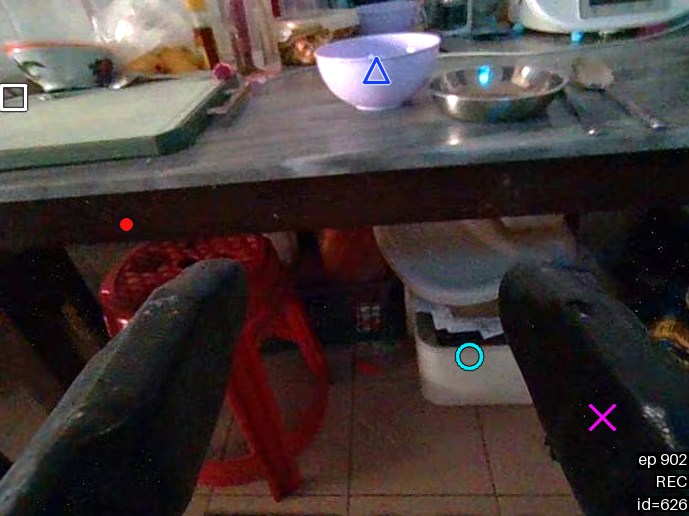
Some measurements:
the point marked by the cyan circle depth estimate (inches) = 35.6
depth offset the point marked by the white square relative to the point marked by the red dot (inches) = 8.6
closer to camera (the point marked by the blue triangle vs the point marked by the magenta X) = point marked by the magenta X
